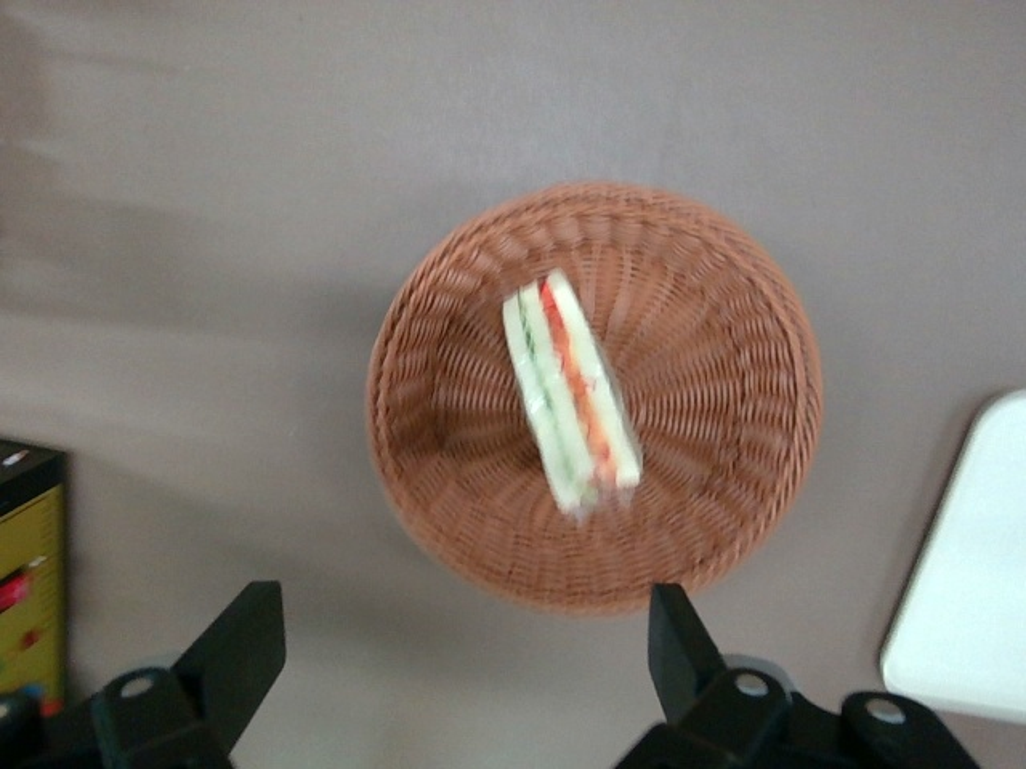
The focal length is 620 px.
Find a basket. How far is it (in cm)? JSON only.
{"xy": [720, 481], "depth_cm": 44.6}
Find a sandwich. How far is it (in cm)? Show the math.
Location: (571, 399)
Opposite edges: (525, 410), (612, 378)
Apparent span = √((612 − 525)² + (410 − 378)²) = 93 px
Real span ≈ 5.4 cm
Depth = focal length × real span / apparent span = 620 × 5.4 / 93 = 36.0 cm
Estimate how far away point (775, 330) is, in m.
0.39
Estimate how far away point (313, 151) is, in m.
0.41
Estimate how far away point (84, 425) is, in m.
0.47
